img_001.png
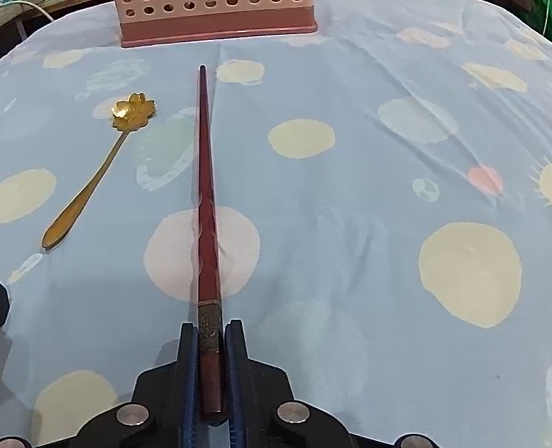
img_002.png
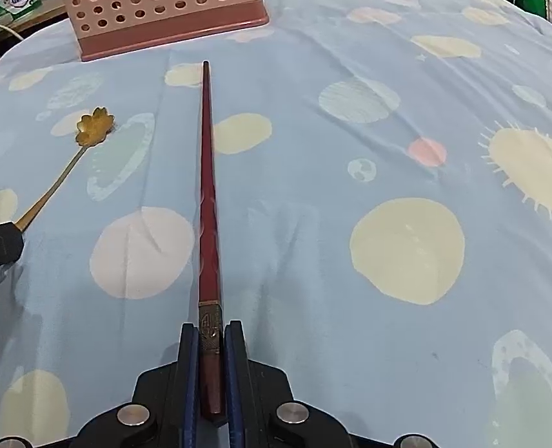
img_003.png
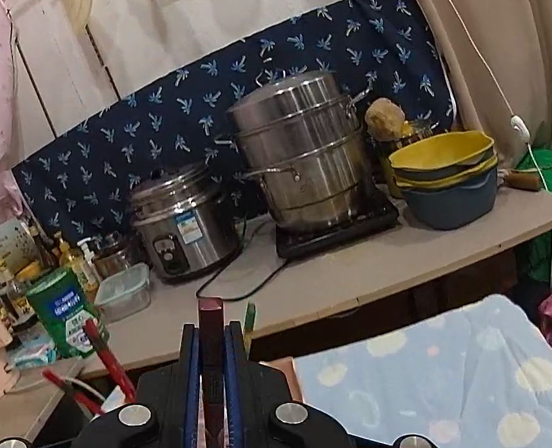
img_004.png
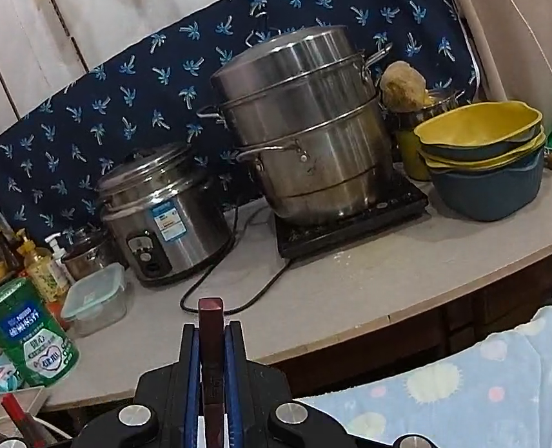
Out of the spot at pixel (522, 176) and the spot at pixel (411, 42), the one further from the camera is the spot at pixel (411, 42).
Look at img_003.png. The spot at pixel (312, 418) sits seventy-four millimetres from the camera.
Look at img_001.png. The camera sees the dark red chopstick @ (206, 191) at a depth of one hundred seventy-one millimetres.
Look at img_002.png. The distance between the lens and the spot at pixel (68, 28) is four hundred forty-nine millimetres.
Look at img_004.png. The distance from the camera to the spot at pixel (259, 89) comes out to six hundred fifteen millimetres.
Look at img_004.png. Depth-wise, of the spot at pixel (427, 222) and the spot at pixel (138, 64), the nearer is the spot at pixel (427, 222).
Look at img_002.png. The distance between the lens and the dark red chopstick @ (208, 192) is one hundred seventy millimetres.
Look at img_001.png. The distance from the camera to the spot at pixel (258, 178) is one hundred eighty-one millimetres.
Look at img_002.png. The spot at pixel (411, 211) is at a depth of one hundred fifty-seven millimetres.
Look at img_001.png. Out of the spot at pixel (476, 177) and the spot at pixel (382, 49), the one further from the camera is the spot at pixel (382, 49).
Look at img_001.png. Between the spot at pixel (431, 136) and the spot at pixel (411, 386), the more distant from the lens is the spot at pixel (431, 136).
